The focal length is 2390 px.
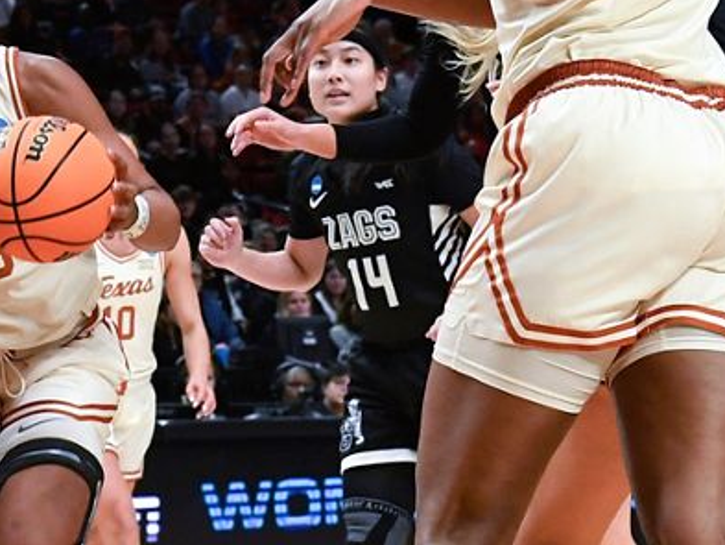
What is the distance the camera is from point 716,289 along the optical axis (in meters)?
3.78

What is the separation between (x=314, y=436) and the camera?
14.1 metres

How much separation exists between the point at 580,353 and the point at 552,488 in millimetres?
758

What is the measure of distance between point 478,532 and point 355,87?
3.45 metres

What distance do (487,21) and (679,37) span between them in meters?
0.42

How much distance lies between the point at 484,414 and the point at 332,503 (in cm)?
1057

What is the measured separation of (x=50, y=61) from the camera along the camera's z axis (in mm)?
5380

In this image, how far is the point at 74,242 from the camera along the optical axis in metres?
4.84

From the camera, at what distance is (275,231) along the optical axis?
17.3 m

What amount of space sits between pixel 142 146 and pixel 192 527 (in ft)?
20.0

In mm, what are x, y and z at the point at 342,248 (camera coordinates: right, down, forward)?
(-63, -73, 7288)

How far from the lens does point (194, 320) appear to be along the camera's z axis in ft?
31.9

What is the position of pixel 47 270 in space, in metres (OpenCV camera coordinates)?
(-0.69, 0.00, 5.20)

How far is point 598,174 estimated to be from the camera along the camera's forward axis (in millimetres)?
3717

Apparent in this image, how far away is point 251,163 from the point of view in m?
20.3

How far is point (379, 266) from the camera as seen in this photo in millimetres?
7211

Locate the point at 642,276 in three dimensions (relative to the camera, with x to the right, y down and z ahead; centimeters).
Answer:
(43, 1, 372)
